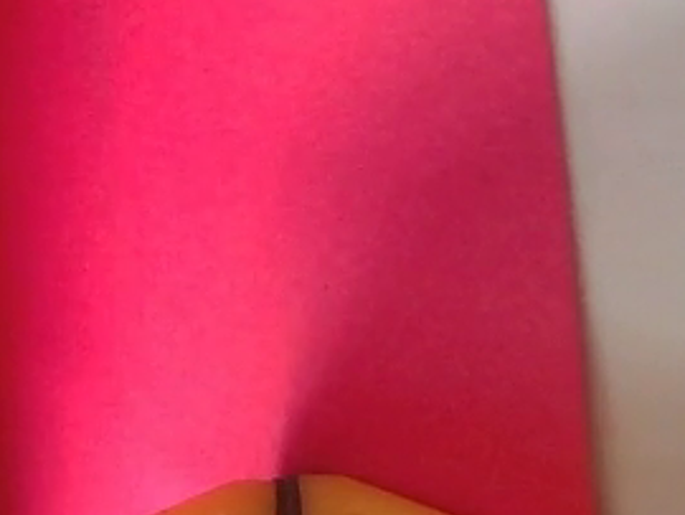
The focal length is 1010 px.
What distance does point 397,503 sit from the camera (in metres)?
0.084

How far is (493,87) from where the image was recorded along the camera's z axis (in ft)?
0.228

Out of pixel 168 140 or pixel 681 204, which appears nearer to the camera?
pixel 681 204

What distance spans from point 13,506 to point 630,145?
8.4 centimetres

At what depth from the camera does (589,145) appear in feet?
0.223

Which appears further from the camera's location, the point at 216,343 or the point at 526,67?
the point at 216,343

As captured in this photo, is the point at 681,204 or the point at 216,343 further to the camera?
the point at 216,343

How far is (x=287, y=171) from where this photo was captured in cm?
8.1

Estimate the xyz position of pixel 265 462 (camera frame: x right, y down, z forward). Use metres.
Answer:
(-0.007, 0.019, 0.093)

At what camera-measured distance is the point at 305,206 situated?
0.081 meters

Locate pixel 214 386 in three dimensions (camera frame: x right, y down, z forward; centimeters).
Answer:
(-1.2, 1.2, 9.3)

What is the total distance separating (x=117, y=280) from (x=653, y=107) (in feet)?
0.173

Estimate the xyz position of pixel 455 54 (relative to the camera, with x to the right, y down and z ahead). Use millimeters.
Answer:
(8, -14, 70)

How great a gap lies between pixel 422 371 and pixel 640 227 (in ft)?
0.070

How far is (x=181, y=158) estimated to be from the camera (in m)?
0.086

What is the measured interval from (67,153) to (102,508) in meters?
0.040

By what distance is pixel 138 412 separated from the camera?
0.327ft

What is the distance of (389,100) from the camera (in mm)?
74

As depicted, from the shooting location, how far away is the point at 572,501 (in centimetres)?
7.8

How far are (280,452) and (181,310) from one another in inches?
0.61
